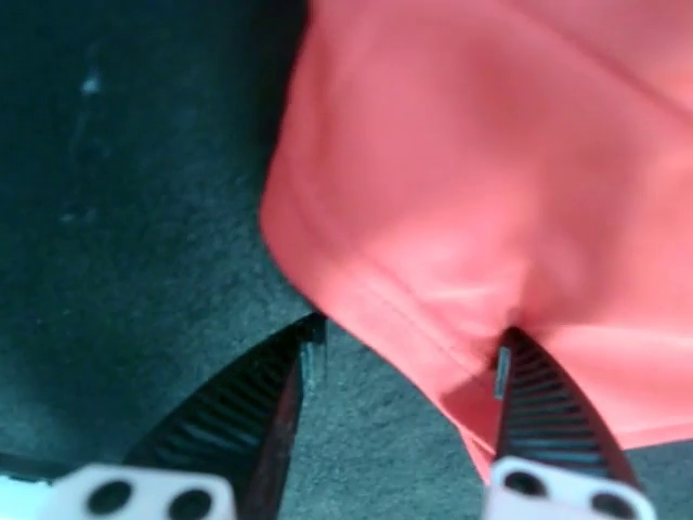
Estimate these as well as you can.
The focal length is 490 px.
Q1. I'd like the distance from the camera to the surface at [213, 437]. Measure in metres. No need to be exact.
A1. I'd estimate 0.09 metres.

